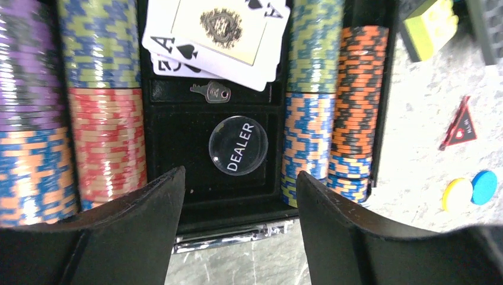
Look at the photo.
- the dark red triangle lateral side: Right.
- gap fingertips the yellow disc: 0.34 m.
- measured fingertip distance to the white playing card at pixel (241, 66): 0.08 m.
